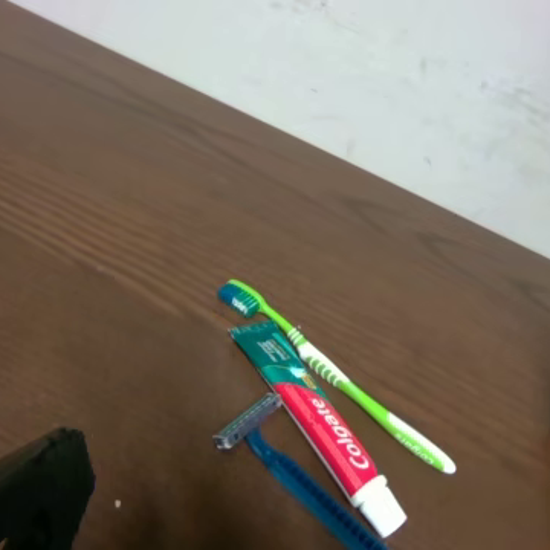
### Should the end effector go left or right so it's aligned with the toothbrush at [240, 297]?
left

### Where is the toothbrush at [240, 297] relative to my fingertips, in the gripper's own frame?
left by 4.9 centimetres, down by 8.6 centimetres, forward by 22.0 centimetres

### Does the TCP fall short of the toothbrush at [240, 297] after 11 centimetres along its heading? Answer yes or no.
yes

